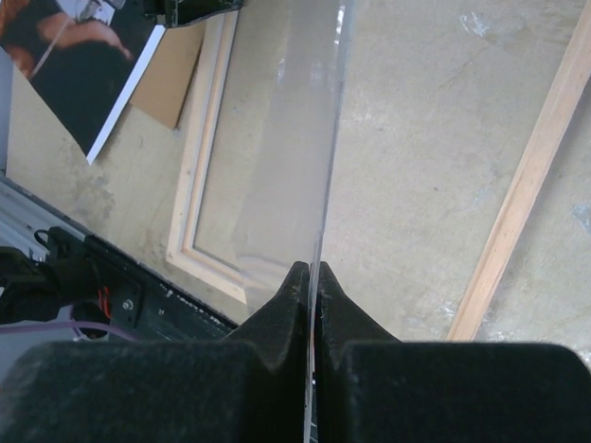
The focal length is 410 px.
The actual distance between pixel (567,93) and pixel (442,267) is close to 16.3 cm.
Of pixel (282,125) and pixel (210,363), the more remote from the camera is pixel (282,125).
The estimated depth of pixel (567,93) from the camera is 28.9 cm.
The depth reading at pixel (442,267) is 35.1 cm.
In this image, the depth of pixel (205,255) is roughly 48.6 cm.
